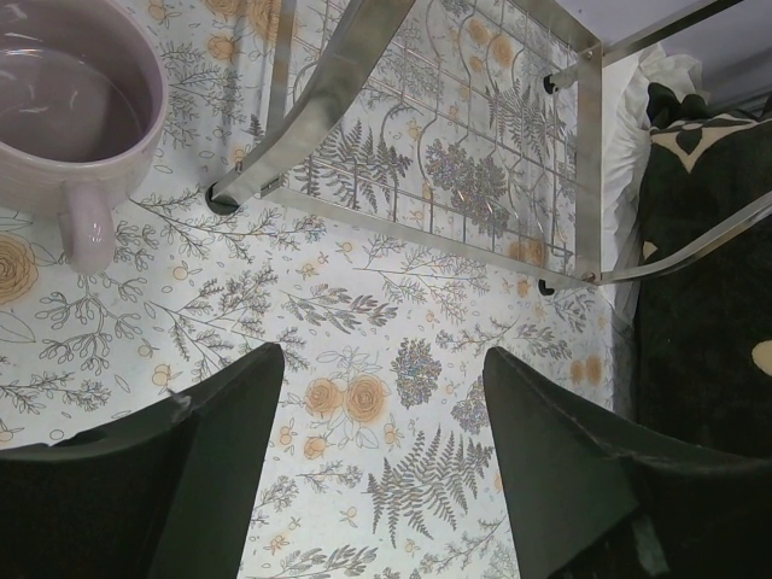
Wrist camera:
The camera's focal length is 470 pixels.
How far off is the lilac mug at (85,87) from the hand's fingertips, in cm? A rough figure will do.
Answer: 26 cm.
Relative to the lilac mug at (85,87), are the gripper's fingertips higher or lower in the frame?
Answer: Lower.
